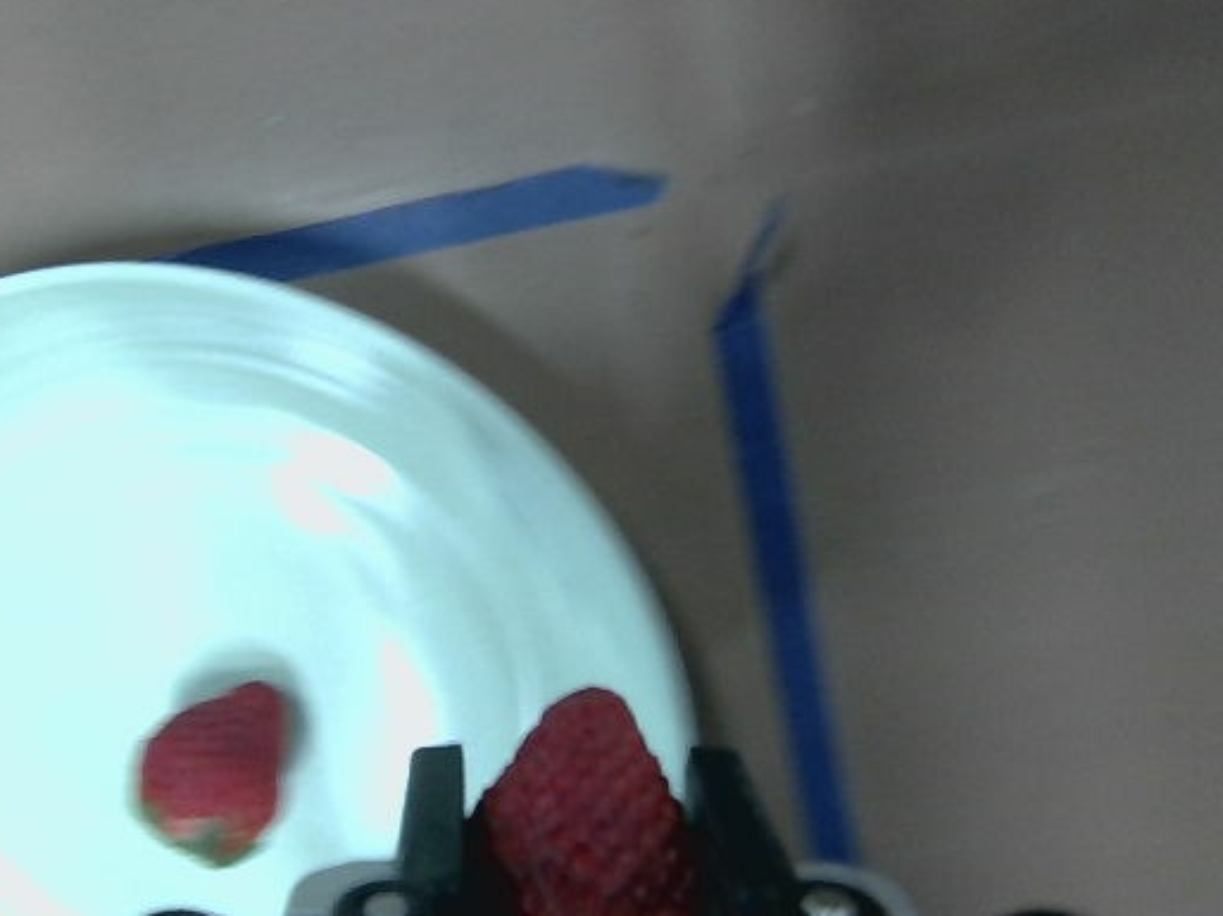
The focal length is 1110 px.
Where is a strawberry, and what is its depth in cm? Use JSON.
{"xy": [210, 769], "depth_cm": 22.4}
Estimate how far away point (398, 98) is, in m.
0.21
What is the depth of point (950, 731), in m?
0.23
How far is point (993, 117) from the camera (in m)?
0.20
